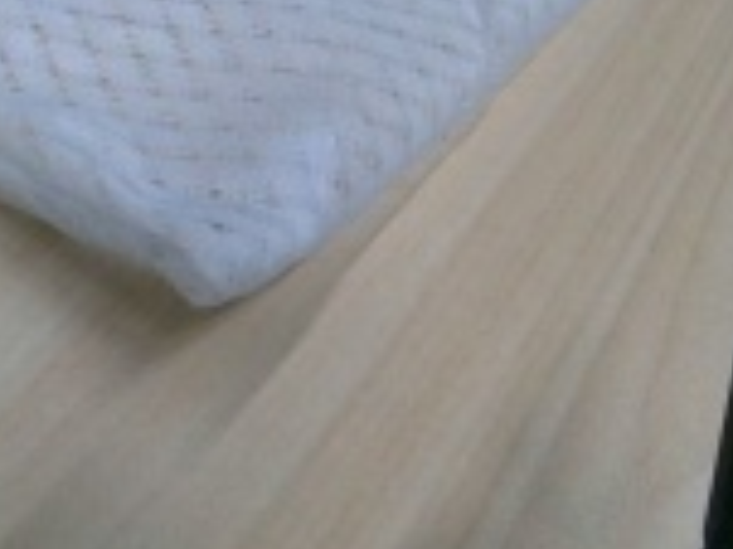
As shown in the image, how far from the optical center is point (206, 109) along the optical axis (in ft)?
0.49

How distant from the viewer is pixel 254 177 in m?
0.14

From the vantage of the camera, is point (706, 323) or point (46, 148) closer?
point (46, 148)

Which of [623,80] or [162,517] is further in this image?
[623,80]

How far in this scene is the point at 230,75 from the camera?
0.15m

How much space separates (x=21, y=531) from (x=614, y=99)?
0.11 m

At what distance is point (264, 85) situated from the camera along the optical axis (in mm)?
155

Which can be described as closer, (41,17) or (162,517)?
(162,517)

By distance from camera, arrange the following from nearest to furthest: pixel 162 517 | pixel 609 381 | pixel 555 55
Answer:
pixel 162 517, pixel 609 381, pixel 555 55

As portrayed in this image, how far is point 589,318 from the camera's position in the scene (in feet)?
0.49

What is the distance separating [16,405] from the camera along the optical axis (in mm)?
125

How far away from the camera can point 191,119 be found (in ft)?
0.49

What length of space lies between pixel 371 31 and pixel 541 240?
4.1 cm

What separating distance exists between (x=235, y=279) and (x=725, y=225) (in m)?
0.08

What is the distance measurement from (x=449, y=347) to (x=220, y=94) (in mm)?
49

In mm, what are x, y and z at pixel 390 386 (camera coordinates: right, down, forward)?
(3, 15, 138)

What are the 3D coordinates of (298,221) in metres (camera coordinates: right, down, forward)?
(-0.009, -0.007, 0.139)

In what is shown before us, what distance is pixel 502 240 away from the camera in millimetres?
153

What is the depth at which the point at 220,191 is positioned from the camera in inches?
5.42

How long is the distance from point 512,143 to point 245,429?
62mm

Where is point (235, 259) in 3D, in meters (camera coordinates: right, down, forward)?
(-0.016, -0.002, 0.129)

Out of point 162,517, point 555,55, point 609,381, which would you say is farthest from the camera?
point 555,55
